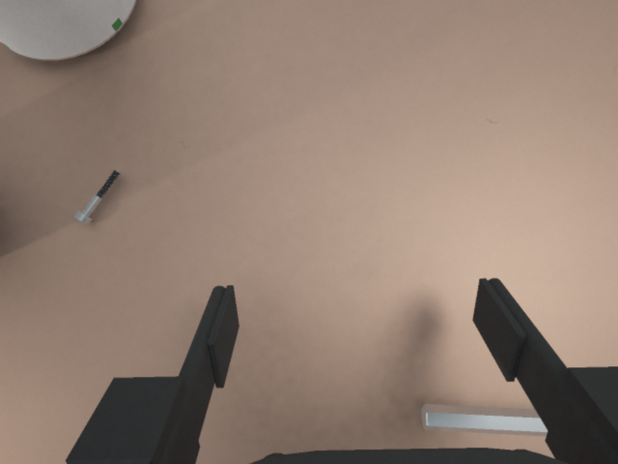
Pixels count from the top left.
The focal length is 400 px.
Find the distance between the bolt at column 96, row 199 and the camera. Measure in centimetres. 15.1cm
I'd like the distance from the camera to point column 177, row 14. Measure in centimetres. 17.4cm
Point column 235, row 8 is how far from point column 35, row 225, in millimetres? 120mm
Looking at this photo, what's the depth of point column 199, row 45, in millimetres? 170mm
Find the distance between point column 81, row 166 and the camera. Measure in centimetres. 15.9cm
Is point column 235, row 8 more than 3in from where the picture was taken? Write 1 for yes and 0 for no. 1
